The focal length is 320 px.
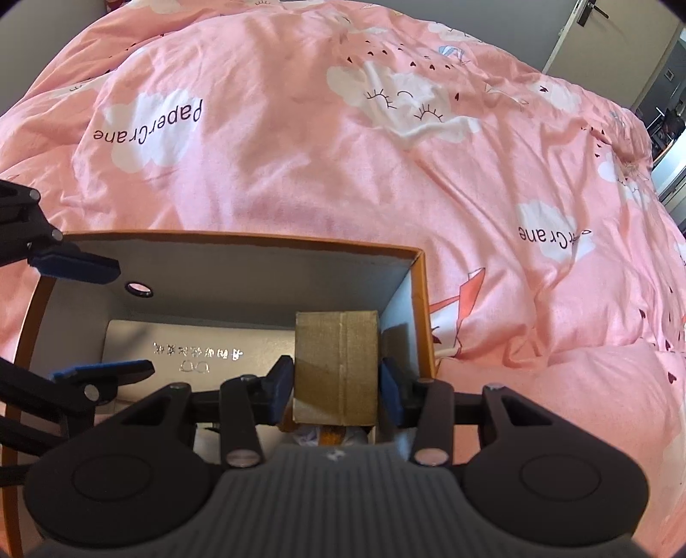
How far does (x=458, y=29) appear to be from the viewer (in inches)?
39.63

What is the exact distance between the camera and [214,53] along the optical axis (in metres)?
0.290

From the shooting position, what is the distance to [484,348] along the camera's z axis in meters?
0.251

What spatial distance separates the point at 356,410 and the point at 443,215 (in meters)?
0.245

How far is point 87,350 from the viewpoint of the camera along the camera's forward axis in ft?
0.579

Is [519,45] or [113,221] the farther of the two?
[519,45]

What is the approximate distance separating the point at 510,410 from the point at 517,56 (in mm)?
1648

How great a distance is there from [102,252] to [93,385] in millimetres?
87

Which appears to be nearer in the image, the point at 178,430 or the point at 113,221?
the point at 178,430

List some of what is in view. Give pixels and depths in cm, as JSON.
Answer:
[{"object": "small brown cardboard box", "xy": [337, 365], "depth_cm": 12.1}, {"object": "orange-rimmed storage box", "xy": [240, 237], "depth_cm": 14.9}]

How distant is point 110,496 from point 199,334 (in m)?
0.193

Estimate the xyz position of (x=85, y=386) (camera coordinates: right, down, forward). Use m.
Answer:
(-0.108, 0.043, 0.100)

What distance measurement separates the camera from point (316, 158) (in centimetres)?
29.9

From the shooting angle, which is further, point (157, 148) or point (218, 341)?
point (157, 148)

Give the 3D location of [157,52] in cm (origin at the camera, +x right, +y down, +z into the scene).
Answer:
(-24.2, -31.1, 29.0)

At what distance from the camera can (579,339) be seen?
0.253 m

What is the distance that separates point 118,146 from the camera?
0.934 ft

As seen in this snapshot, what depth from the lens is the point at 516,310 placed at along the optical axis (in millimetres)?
258
